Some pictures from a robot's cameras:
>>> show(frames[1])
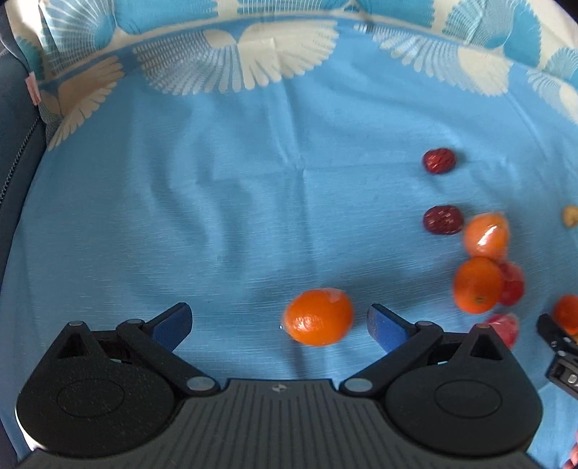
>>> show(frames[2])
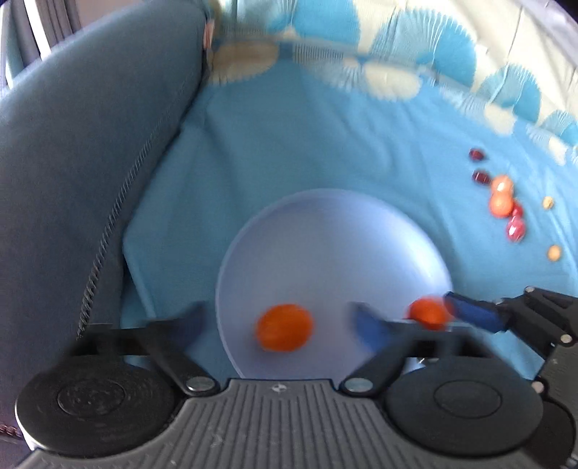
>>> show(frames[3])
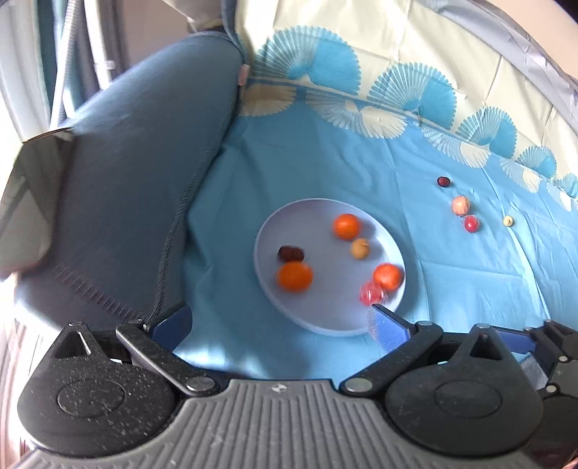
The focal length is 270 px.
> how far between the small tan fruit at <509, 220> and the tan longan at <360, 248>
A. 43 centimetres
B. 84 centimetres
A. 43 centimetres
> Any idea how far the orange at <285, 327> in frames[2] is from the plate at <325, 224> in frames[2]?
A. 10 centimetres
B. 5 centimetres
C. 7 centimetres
A. 10 centimetres
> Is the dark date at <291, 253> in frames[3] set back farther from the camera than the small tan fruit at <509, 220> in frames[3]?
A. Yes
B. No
B. No
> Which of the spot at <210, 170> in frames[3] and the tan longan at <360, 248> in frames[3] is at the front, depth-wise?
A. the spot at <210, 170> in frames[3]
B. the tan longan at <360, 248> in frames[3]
B. the tan longan at <360, 248> in frames[3]
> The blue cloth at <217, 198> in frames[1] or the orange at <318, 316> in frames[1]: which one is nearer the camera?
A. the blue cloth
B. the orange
B. the orange
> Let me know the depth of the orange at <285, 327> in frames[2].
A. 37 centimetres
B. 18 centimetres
B. 18 centimetres
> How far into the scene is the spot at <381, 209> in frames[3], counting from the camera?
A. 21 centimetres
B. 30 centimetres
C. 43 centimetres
C. 43 centimetres
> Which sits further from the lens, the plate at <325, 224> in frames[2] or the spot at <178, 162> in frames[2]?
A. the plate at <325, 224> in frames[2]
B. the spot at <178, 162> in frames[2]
B. the spot at <178, 162> in frames[2]
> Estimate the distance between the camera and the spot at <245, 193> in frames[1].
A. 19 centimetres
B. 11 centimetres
A. 19 centimetres
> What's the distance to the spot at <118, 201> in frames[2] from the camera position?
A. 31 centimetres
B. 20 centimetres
B. 20 centimetres
